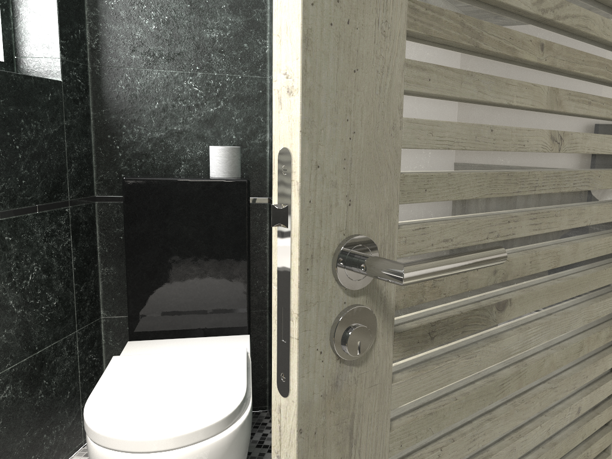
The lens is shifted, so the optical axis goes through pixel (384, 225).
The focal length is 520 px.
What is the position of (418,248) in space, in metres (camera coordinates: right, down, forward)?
(0.04, 0.03, 0.65)

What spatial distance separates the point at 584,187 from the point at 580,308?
24cm

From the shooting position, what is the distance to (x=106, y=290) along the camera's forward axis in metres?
2.35

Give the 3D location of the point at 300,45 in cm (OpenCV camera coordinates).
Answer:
(-8, -17, 50)

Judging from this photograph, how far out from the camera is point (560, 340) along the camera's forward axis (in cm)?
100

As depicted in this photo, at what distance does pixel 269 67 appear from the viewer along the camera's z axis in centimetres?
234

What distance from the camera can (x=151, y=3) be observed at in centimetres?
221

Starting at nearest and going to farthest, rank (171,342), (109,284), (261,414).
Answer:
(171,342) → (109,284) → (261,414)

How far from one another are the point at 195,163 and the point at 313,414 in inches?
78.9

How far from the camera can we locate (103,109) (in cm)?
223

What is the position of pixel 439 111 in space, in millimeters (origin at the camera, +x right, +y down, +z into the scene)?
(71, -147, 673)

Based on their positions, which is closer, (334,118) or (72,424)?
(334,118)

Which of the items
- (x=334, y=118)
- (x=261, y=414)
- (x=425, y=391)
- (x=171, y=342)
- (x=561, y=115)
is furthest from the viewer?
(x=261, y=414)

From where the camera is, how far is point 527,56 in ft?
2.48

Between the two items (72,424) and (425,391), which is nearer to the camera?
(425,391)

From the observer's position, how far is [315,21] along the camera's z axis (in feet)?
1.65

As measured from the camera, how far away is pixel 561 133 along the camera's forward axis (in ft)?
2.79

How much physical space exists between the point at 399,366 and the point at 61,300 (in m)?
1.92

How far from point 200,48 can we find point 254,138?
1.45ft

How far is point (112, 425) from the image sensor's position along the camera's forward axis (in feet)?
4.83

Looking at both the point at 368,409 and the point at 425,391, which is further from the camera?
the point at 425,391

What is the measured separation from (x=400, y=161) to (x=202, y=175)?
189cm

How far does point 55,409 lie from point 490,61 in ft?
7.24
